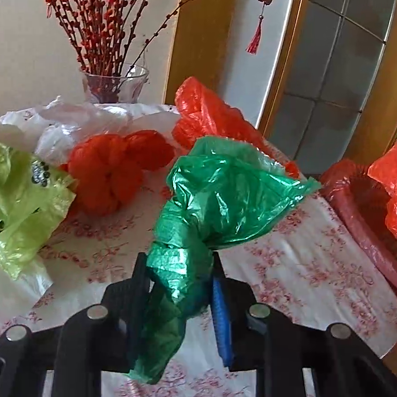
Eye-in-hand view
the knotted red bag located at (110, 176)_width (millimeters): 61
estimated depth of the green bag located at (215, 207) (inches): 5
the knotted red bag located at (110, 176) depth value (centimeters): 20
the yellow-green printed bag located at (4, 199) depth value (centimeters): 15
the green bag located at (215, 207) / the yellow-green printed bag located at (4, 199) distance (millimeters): 137
